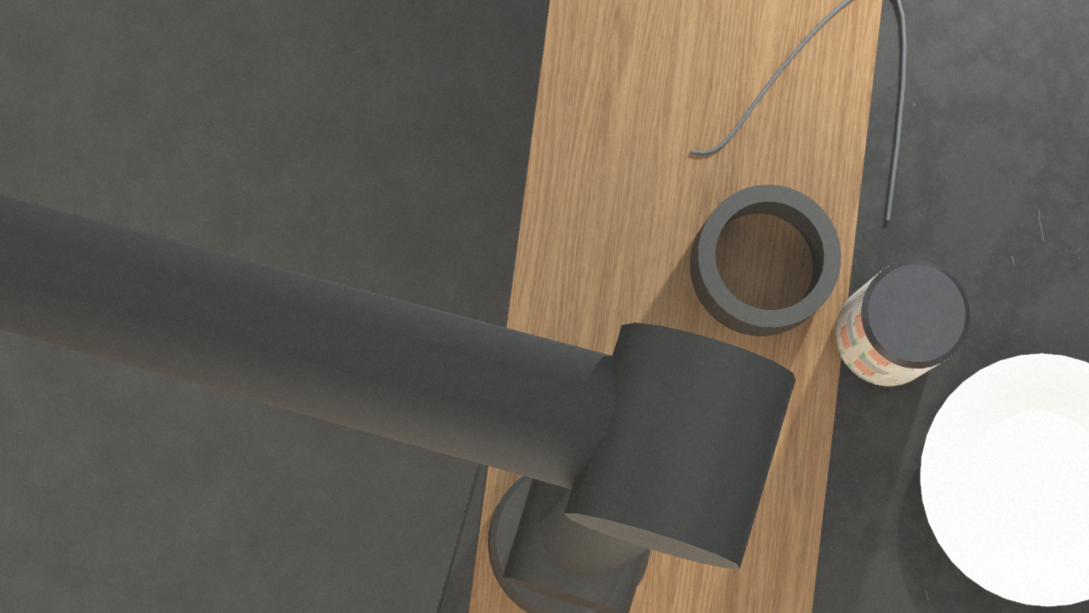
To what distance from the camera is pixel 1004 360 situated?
2.067 metres

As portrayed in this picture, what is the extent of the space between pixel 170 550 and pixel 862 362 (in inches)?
39.81

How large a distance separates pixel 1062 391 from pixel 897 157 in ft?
0.663

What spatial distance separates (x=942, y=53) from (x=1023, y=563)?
0.369 m

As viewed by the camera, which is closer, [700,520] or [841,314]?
[700,520]

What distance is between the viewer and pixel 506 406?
134.6 centimetres

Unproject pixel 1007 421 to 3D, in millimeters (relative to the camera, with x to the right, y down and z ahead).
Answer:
(327, 81, 2079)

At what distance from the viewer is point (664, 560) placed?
2050mm

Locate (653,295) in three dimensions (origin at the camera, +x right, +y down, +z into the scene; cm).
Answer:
(7.7, -0.8, 207.6)

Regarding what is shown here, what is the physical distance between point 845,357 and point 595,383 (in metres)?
0.746

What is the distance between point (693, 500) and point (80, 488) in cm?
161.3

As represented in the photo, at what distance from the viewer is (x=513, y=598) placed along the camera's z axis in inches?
79.30

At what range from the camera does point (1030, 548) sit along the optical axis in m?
2.067

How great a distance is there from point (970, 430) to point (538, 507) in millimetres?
363

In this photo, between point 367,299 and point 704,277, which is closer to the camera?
point 367,299

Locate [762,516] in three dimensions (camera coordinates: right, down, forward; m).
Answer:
(0.153, 0.147, 2.060)

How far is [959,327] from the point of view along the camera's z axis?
6.485 feet

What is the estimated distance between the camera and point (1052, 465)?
207.7 cm

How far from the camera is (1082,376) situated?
6.800 feet

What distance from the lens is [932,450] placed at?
6.744ft
